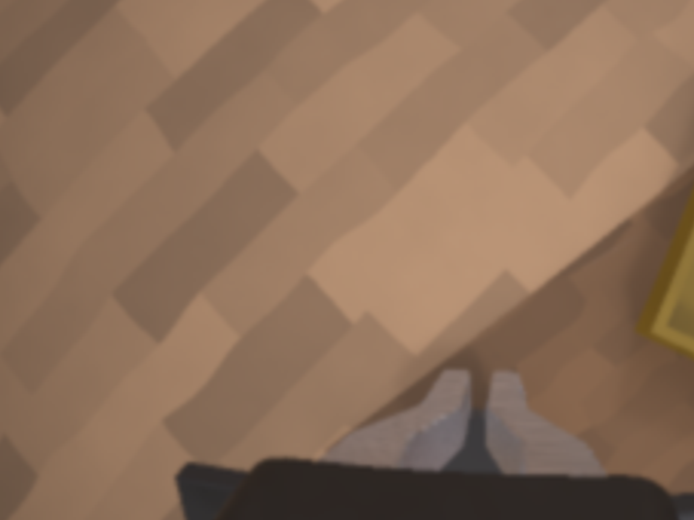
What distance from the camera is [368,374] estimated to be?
28.7 cm

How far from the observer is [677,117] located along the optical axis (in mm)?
282

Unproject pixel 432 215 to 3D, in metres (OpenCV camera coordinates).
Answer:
(0.039, -0.020, 0.290)

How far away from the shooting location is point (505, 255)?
0.285 meters

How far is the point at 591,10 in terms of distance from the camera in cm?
29.2

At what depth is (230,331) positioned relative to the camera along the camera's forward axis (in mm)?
295

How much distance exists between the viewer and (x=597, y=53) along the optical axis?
289mm

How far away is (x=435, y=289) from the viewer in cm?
28.7

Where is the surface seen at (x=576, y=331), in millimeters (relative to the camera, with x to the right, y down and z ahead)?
(102, 33, 277)

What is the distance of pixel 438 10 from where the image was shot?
300 mm

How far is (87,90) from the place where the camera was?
316 mm
